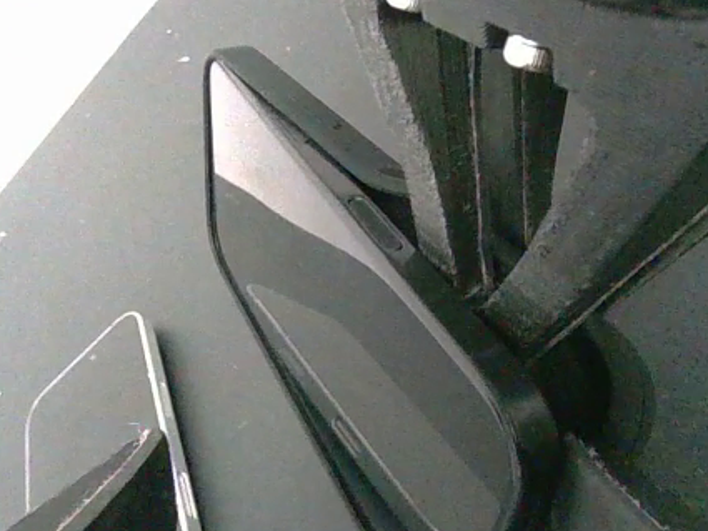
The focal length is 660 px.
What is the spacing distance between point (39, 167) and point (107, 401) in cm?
29.3

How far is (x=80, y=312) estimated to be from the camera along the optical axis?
0.32 m

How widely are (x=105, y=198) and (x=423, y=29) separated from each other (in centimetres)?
32.6

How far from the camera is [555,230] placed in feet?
0.25

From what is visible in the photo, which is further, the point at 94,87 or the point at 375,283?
the point at 94,87

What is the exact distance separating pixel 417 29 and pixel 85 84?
0.49 metres

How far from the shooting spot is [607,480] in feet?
0.26

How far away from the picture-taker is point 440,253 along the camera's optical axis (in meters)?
0.11

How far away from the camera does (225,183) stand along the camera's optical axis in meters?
0.18

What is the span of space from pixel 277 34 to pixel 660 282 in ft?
0.87

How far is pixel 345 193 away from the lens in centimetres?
12.3

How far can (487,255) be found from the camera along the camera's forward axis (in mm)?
107

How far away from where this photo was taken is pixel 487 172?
105 millimetres

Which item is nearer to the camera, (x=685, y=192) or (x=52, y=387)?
(x=685, y=192)

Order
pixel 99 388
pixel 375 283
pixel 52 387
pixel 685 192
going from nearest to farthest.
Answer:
pixel 685 192 → pixel 375 283 → pixel 99 388 → pixel 52 387

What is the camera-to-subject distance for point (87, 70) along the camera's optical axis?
51.3cm

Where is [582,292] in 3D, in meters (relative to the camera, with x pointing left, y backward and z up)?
(-0.028, -0.081, -0.003)

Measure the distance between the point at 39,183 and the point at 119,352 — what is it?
9.92 inches

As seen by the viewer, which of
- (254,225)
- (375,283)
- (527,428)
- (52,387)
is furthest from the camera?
(52,387)

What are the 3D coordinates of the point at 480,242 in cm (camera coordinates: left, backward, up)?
(-2.1, -10.6, 0.4)

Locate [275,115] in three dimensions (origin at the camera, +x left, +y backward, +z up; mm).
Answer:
(17, -144, 33)

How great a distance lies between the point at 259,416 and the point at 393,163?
0.368 feet

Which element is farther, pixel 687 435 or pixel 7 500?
pixel 7 500
